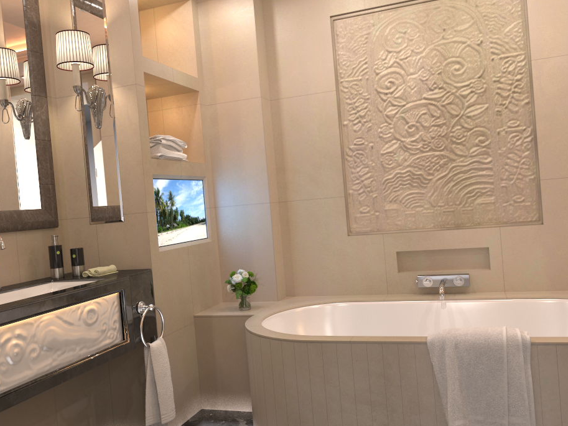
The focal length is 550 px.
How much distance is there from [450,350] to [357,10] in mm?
2086

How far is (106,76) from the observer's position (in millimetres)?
2779

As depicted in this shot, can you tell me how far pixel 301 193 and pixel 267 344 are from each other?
1.20 meters

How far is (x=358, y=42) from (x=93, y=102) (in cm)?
156

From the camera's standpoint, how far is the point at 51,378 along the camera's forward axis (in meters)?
1.98

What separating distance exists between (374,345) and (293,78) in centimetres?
183

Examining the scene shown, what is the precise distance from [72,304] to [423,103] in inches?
85.7

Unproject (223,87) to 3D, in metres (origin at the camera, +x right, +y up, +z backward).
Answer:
(-0.37, 0.78, -3.40)

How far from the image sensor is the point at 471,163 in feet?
10.2

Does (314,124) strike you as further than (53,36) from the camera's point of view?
Yes

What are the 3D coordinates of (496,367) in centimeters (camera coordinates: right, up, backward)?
(79, -57, -206)

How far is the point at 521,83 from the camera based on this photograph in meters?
3.02

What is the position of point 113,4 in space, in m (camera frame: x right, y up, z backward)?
(-0.85, 1.05, -2.75)

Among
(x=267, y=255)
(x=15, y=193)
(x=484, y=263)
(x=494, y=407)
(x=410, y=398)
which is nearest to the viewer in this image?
(x=494, y=407)

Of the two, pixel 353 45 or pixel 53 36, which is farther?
pixel 353 45

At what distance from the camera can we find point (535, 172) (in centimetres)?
302

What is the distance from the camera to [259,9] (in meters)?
3.41

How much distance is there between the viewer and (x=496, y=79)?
3.06 meters

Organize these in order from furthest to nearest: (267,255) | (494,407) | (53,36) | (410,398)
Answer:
(267,255)
(53,36)
(410,398)
(494,407)

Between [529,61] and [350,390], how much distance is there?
200 cm

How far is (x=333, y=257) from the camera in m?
3.37

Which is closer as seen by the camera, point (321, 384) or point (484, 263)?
point (321, 384)

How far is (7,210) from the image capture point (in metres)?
2.50
